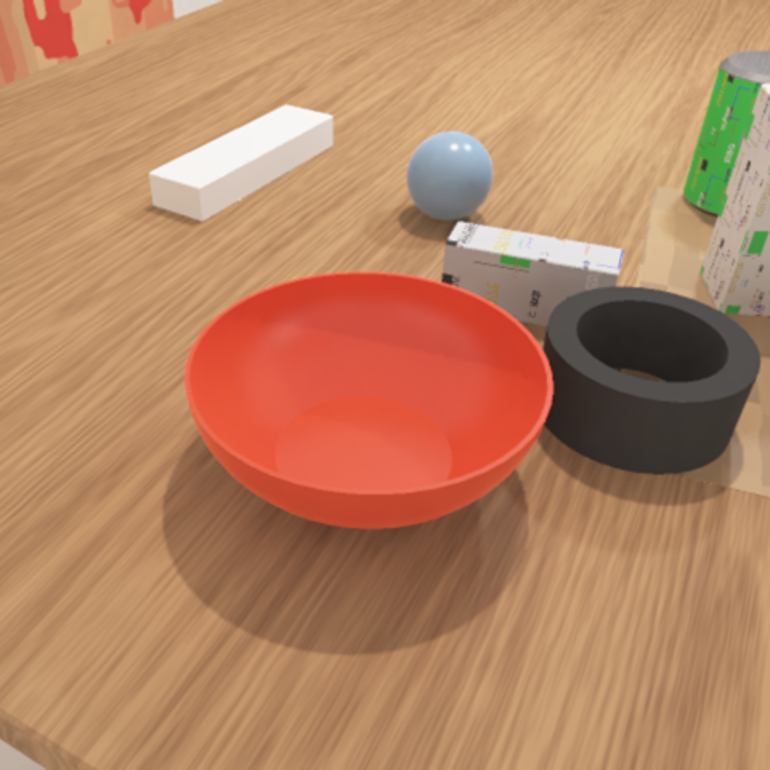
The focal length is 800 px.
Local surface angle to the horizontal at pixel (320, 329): 57 deg
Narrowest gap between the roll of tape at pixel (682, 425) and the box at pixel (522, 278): 16 millimeters
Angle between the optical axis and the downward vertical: 52 deg
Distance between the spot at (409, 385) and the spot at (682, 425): 141 millimeters
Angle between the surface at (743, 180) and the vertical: 0 deg
